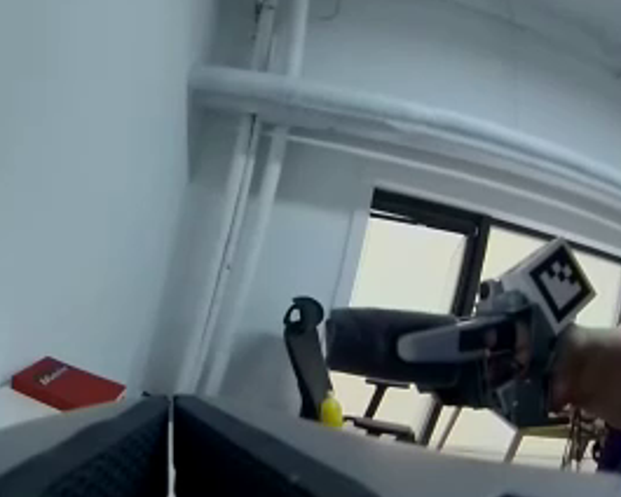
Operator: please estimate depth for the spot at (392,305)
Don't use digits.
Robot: Eight feet.
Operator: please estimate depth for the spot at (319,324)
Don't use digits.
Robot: Six feet.
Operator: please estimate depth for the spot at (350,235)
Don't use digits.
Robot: Seven feet.
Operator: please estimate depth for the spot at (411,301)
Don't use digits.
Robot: Eight feet.
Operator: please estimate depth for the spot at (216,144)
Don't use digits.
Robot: Seven feet.
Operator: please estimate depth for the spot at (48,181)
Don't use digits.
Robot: Two feet.
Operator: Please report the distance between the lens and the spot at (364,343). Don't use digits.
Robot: One foot.
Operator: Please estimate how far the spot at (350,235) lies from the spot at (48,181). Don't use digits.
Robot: Six feet.
